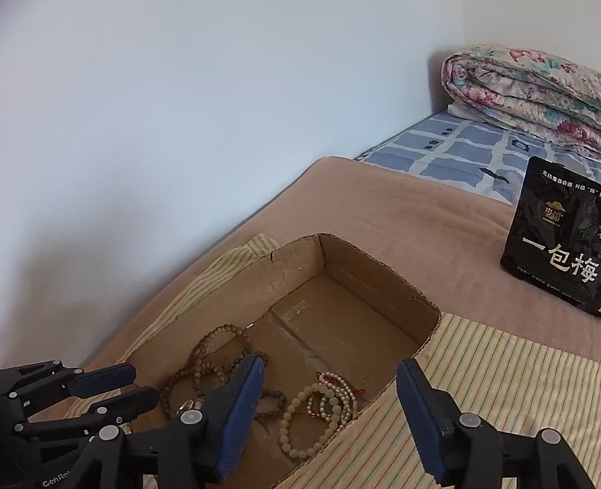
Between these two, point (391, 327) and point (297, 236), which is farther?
point (297, 236)

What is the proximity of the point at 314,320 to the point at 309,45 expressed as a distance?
1.582ft

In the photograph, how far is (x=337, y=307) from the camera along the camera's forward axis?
0.303 meters

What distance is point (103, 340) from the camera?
1.145 feet

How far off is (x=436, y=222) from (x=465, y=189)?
14.4 centimetres

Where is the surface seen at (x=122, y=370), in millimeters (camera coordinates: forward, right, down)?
(180, -139, 89)

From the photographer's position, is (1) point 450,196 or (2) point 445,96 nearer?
(1) point 450,196

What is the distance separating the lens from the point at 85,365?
327mm

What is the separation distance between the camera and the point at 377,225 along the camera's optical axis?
0.416 m

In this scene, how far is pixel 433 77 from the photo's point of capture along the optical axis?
86.6cm

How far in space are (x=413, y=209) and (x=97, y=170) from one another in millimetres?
448

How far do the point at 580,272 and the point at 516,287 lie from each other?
90 mm

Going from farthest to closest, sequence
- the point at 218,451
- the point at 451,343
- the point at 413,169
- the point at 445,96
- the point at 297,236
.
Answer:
1. the point at 445,96
2. the point at 413,169
3. the point at 297,236
4. the point at 451,343
5. the point at 218,451

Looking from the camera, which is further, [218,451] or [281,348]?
[281,348]

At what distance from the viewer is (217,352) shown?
0.918 ft

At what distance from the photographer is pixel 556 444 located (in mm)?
44

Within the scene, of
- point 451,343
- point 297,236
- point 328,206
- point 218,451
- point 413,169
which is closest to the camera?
point 218,451

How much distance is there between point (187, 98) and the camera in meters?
0.349

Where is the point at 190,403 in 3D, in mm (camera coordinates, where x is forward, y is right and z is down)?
(240, -111, 148)

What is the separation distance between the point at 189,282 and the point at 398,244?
0.290 m

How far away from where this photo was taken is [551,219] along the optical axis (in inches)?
9.46

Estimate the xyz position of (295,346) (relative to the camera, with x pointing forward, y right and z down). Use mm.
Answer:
(275, -6, 99)

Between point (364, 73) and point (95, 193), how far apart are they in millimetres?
597
